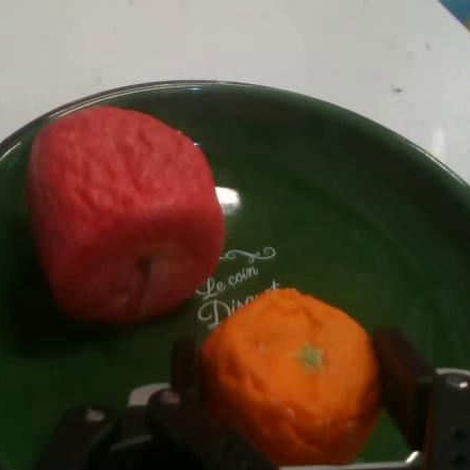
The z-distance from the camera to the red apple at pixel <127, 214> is 20.5 cm.
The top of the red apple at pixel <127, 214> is 6.5 cm above the table.
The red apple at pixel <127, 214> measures 6.6 cm across.
